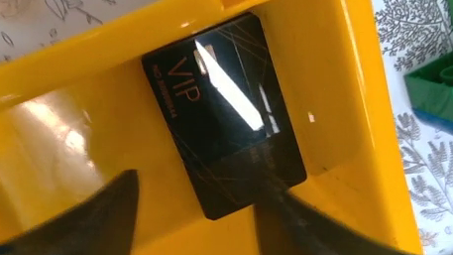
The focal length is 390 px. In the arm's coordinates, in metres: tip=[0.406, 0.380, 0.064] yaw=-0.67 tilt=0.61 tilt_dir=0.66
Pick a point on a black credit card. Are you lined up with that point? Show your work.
Black credit card: at (213, 82)
Spot straight below the gripper: (182, 150)
Error right in the image ≈ 0.014 m
Error up in the image ≈ 0.032 m
Image right, in the arm's axes = (cos(yaw), sin(yaw)) = (cos(-0.67), sin(-0.67)) = (0.784, -0.621)
Image up, in the arm's axes = (-sin(yaw), cos(yaw)) = (0.621, 0.784)
Move = error right × image right + error up × image up = 0.014 × (0.784, -0.621) + 0.032 × (0.621, 0.784) = (0.031, 0.016) m
New position = tip + move = (0.406, 0.380) + (0.031, 0.016) = (0.437, 0.396) m
Length of the move = √(0.031² + 0.016²) = 0.035 m
Lined up (within 0.02 m)? 0.035 ≥ 0.02, so no
